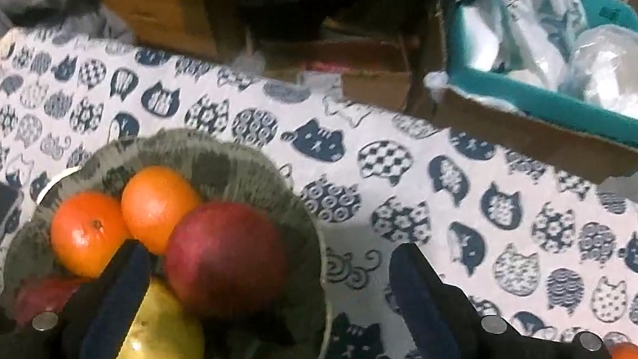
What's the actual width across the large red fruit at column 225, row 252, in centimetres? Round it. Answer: My estimate is 7 centimetres.
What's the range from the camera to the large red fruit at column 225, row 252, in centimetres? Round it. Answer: 18 centimetres, roughly.
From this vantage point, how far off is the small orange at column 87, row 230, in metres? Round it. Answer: 0.22 metres or so.
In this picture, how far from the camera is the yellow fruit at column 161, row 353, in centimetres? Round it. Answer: That's 17 centimetres.
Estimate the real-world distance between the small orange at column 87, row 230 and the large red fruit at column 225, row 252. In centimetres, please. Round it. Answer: It's about 11 centimetres.
